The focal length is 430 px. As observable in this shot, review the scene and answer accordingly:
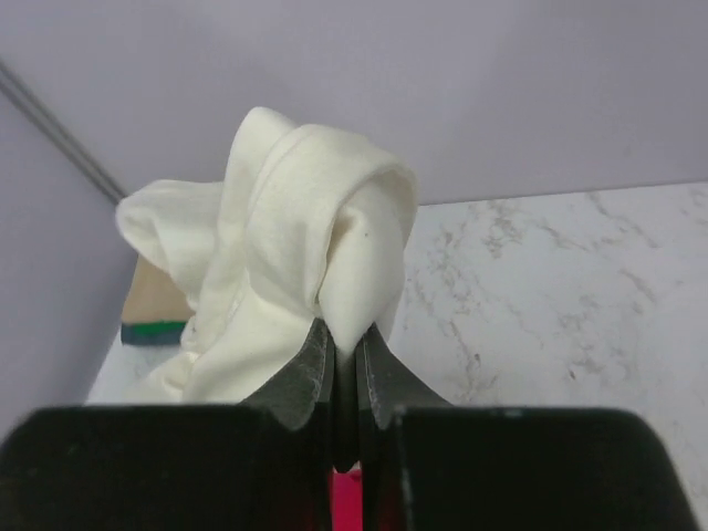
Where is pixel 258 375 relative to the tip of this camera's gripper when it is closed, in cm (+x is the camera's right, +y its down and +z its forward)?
(-3.5, 2.2, 2.0)

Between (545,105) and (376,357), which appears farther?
(545,105)

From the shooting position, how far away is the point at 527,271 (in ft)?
2.32

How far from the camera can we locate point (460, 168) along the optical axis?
767 millimetres

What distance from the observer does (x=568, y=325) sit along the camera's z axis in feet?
2.09

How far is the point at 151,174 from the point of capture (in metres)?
0.88

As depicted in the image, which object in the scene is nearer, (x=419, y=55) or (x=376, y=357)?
(x=376, y=357)

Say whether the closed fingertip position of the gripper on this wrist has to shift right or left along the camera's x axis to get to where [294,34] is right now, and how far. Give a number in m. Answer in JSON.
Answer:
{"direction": "left", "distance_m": 0.079}

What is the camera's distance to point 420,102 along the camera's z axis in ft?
2.19

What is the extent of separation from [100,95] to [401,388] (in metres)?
0.84

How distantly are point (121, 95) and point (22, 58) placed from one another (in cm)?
15.0

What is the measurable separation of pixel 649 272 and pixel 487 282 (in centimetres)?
23.9

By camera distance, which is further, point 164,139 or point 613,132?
point 164,139

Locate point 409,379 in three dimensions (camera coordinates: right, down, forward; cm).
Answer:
(1.2, 2.4, 9.0)

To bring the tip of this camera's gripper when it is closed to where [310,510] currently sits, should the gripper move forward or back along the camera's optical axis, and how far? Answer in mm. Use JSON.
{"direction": "back", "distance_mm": 83}

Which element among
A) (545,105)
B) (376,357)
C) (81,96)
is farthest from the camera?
(81,96)

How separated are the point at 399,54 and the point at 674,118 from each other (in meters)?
0.42

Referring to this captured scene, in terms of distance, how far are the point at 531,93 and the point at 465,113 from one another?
0.322ft

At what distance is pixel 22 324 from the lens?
0.74m

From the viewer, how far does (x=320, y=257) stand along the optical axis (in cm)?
13.1

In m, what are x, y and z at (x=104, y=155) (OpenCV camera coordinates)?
(-0.492, -0.221, 0.852)

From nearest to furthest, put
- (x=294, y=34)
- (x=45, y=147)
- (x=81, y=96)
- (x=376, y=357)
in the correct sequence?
1. (x=376, y=357)
2. (x=294, y=34)
3. (x=81, y=96)
4. (x=45, y=147)

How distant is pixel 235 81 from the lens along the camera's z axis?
26.65 inches

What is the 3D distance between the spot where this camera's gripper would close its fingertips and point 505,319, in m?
0.58

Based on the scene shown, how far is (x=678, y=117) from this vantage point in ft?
2.07

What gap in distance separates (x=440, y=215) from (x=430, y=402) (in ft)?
2.54

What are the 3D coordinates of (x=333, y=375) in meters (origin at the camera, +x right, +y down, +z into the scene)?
(-0.004, 0.024, 0.097)
